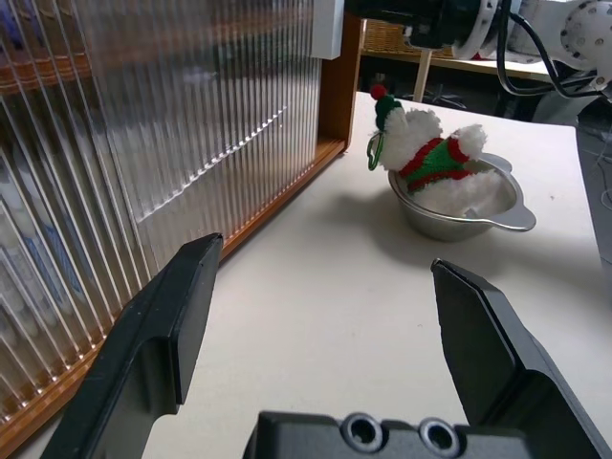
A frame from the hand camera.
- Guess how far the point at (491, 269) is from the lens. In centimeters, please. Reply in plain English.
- Around 29.0 centimeters.
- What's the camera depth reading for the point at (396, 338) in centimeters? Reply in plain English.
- It's about 23.0 centimeters away.
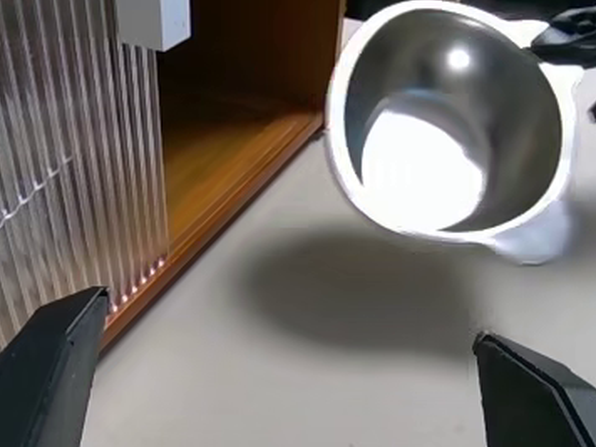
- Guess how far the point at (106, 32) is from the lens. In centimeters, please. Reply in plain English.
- Around 22.2 centimeters.
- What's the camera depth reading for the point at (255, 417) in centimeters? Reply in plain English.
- It's about 25.0 centimeters away.
